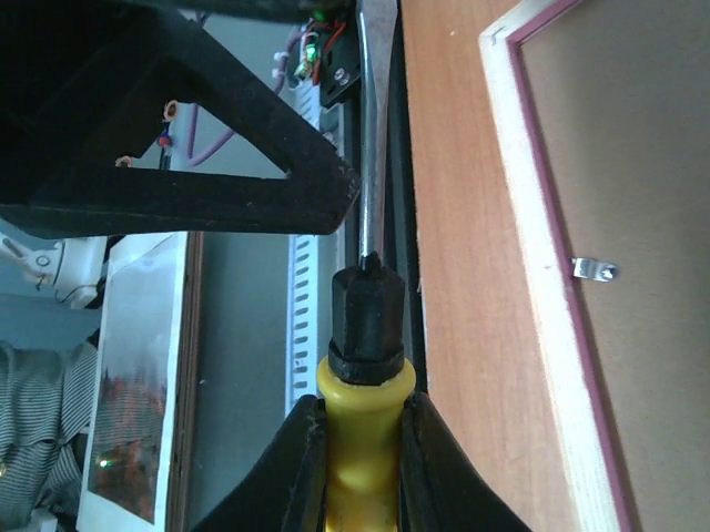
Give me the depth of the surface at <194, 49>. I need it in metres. 0.105
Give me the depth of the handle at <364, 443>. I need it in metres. 0.078
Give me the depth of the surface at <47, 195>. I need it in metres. 0.088
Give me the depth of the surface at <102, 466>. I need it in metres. 0.560
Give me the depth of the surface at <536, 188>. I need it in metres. 0.199
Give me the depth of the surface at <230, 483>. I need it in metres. 0.369
